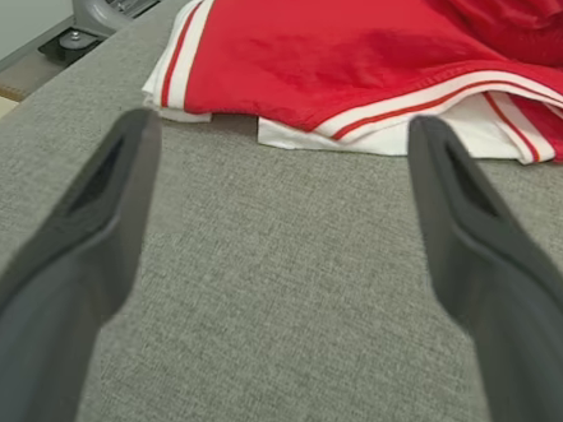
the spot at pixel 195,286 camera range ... 21.8 centimeters
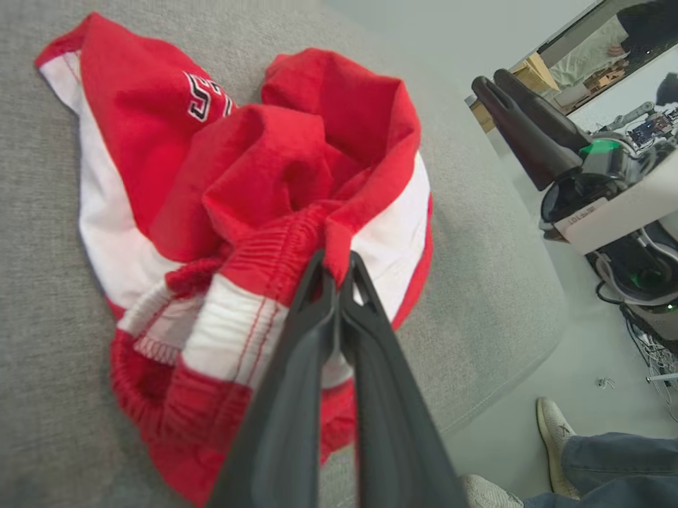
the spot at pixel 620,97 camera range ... 272.0 centimeters
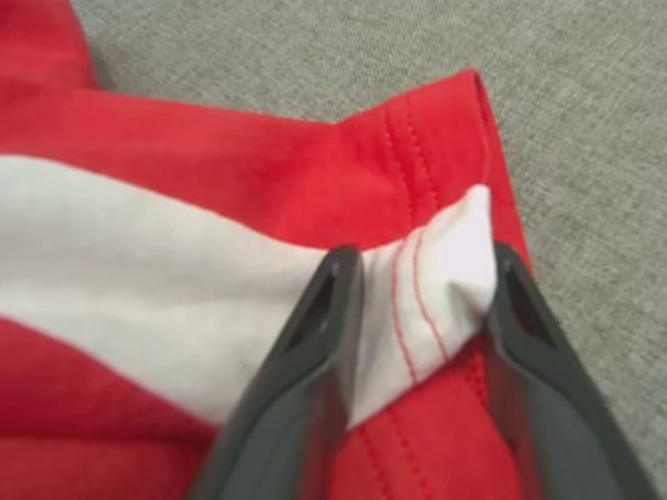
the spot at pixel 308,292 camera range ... 8.7 centimeters
